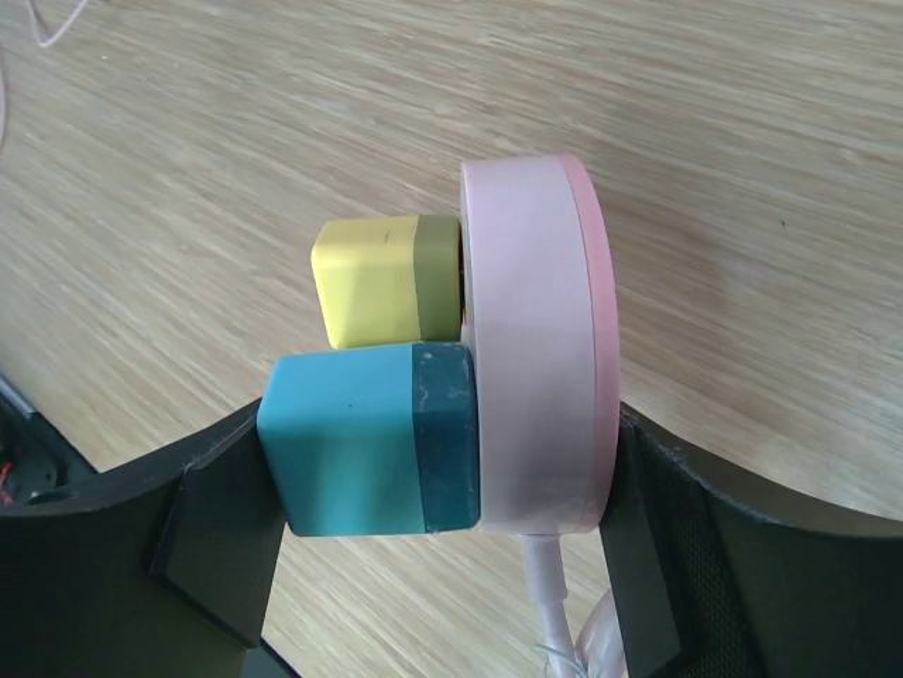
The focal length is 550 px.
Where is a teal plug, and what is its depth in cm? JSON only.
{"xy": [368, 430], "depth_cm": 11.1}
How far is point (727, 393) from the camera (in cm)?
21.3
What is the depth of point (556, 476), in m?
0.113
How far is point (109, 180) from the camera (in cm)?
40.1
